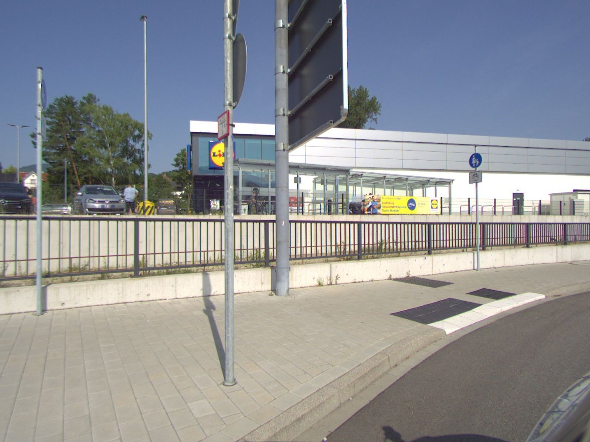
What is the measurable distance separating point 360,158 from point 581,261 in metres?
18.3

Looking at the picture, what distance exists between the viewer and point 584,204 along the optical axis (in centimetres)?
2985

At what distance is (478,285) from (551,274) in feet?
9.72

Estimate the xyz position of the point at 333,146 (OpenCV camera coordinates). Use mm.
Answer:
(3008, -5657, 29114)

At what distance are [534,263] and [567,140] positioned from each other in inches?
1175

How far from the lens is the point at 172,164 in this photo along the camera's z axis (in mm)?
76652

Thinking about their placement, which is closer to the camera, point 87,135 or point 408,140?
point 408,140

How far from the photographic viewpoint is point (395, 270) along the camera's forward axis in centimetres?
890

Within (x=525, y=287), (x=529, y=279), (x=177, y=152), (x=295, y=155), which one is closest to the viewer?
(x=525, y=287)

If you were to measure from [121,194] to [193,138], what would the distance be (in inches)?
530

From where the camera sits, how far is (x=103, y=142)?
240 feet

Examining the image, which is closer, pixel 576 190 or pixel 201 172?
pixel 201 172

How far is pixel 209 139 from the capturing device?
26.5 metres

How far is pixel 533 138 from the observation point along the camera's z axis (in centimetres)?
3381

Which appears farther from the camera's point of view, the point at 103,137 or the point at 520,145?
the point at 103,137

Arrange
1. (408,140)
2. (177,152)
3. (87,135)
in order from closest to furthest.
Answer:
1. (408,140)
2. (87,135)
3. (177,152)

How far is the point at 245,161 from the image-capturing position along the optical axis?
678 inches

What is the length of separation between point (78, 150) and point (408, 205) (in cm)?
6374

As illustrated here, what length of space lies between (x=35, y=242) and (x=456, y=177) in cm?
3067

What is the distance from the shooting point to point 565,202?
32.5m

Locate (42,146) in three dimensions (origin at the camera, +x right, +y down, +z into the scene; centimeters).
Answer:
(-4519, -1279, 6292)

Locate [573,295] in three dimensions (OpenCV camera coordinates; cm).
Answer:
(557, 143, 767)

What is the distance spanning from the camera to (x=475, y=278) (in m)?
8.96
